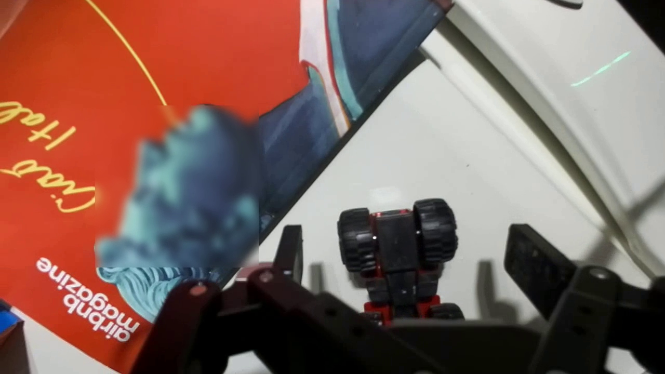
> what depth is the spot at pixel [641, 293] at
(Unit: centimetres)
11.3
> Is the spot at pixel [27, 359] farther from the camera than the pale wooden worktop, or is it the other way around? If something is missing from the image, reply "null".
null
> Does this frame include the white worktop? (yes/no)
yes
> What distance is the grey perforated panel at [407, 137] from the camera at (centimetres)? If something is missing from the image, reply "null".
null
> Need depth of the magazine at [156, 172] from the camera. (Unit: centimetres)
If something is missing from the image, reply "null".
20.0
